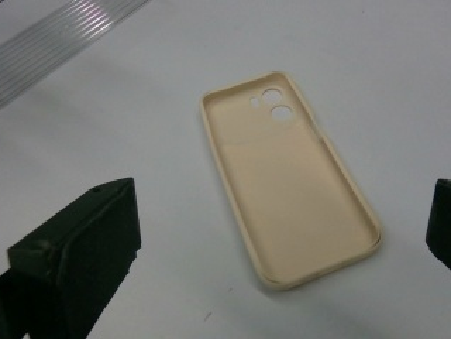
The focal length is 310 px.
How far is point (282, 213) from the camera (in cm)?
20.6
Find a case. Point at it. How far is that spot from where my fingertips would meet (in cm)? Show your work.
Where the fingertips would meet: pixel (278, 186), depth ~ 11.2 cm
Case: pixel (288, 175), depth ~ 22.1 cm
Ahead = object depth - fingertip depth = 22.1 - 11.2 = 10.9 cm
Right of the fingertips ~ 1.5 cm
Down from the fingertips ~ -0.2 cm
Distance = sqrt(ahead**2 + right**2 + down**2) = sqrt(10.9**2 + 1.5**2 + (-0.2)**2) = 11.0 cm
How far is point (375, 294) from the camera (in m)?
0.174
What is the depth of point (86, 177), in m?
0.237
